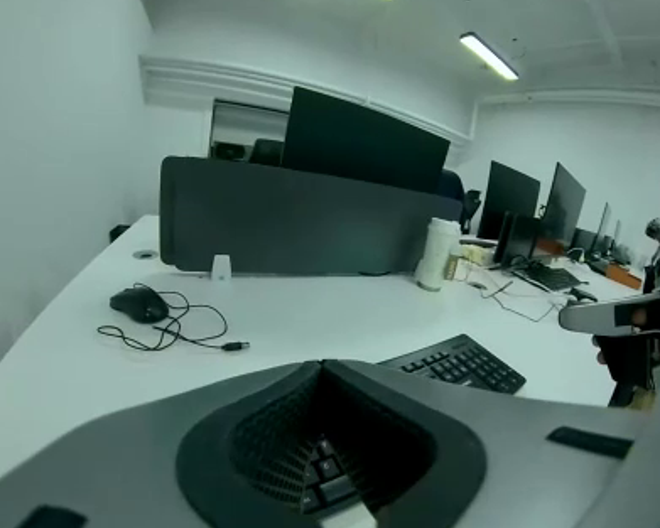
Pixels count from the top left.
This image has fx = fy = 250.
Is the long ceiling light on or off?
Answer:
It's on.
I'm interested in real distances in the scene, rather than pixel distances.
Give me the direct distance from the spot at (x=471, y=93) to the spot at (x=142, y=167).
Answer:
5.42m
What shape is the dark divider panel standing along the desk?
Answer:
It is a long, flat rectangle with rounded corners.
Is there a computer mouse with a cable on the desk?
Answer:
Yes, on the left.
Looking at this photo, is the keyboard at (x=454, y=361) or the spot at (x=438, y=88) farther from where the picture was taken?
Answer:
the spot at (x=438, y=88)
